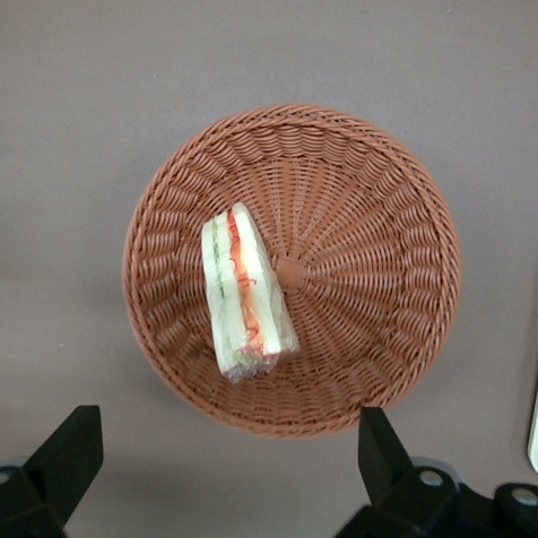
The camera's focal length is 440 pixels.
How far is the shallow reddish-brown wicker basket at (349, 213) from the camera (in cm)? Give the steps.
True size ≈ 28.9 cm
Edge pixels: (123, 270), (459, 270)
Size in pixels = 459 - 123 = 336 px
Distance from the camera = focal length · true size / size in pixels = 440 · 28.9 / 336 = 37.8 cm
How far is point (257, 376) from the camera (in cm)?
43.6
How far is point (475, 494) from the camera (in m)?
0.104
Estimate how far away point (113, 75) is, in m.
0.412
